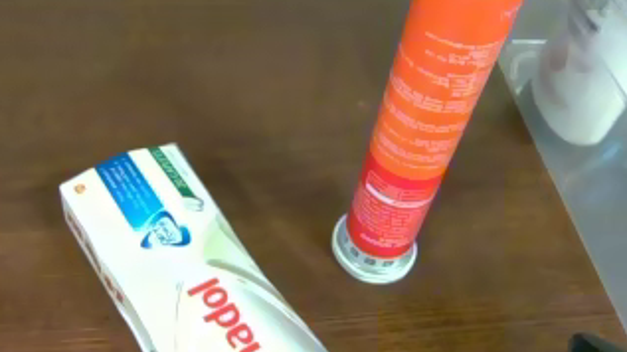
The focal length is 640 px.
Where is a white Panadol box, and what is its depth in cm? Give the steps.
Location: (202, 319)
Opposite edges: (138, 341), (264, 275)
Apparent size = √((264 − 138)² + (341 − 275)²) = 142 px
True size ≈ 4.7 cm
Depth = focal length × true size ÷ apparent size = 640 × 4.7 ÷ 142 = 21.2 cm
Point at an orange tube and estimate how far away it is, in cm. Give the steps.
Location: (436, 105)
Opposite edges: (384, 95), (468, 123)
Apparent size = √((468 − 384)² + (123 − 95)²) = 89 px
True size ≈ 2.7 cm
Depth = focal length × true size ÷ apparent size = 640 × 2.7 ÷ 89 = 19.4 cm
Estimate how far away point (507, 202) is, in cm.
29.2
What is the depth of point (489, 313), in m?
0.253
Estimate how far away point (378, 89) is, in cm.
33.6
